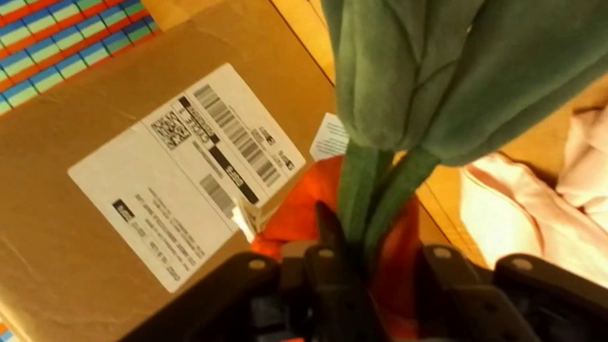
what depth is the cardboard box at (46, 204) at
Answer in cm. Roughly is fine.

It's 28 centimeters away.

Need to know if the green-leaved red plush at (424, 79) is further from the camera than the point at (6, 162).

No.

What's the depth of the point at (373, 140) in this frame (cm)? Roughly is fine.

I'd say 12 centimeters.

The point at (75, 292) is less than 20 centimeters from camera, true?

No.

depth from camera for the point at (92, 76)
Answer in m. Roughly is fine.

Around 0.32 meters.

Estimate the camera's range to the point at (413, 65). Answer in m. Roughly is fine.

Depth: 0.11 meters.

